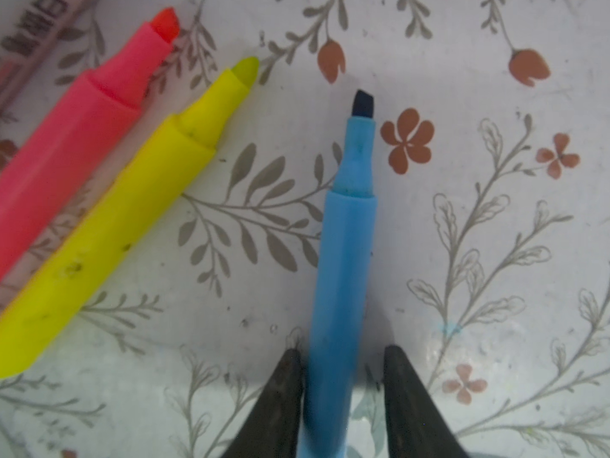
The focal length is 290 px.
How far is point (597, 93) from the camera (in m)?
0.083
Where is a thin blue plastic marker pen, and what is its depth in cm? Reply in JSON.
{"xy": [348, 222], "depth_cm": 7.6}
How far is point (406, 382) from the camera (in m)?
0.074
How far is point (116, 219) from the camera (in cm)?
7.9
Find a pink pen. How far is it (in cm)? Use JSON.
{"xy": [95, 112], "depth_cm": 7.5}
